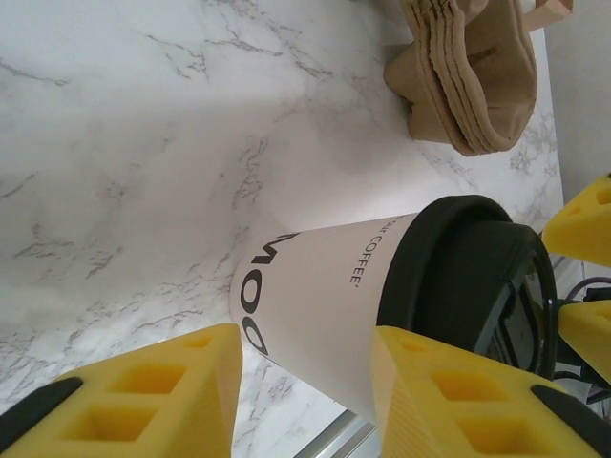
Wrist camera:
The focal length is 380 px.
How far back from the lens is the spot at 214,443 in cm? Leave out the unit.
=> 7.3
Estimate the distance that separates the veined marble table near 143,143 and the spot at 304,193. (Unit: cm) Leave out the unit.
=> 9.1
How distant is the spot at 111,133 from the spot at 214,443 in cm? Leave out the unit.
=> 12.8
